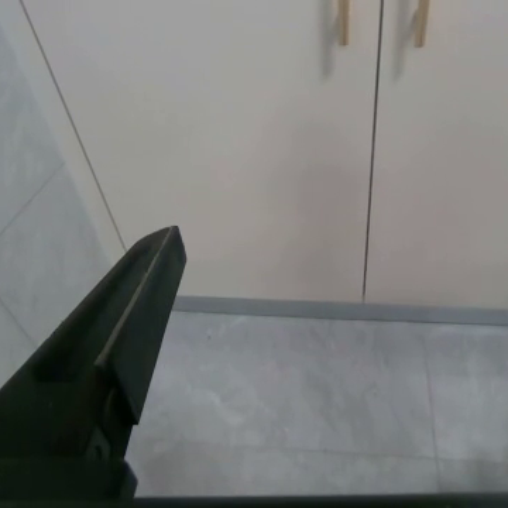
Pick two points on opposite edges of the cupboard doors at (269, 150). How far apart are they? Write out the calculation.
True span ≈ 37.7 cm
Opposite edges: (86, 150), (370, 150)
Apparent span = 370 - 86 = 284 px
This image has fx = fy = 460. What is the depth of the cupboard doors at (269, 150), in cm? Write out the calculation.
Depth = focal length × true span / apparent span = 460 × 37.7 / 284 = 61.1 cm
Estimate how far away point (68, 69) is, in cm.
53.4
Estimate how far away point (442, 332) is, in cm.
88.5
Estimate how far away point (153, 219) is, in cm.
69.1
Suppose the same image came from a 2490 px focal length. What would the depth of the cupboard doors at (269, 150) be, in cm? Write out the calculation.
Depth = focal length × true span / apparent span = 2490 × 37.7 / 284 = 330.5 cm
